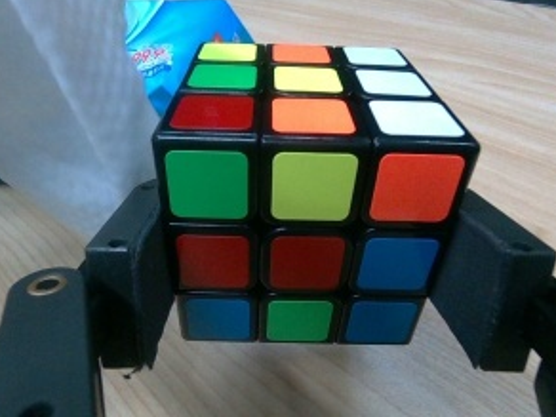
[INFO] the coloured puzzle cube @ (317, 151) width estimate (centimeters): 5.7
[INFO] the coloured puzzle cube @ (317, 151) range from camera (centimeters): 7.4
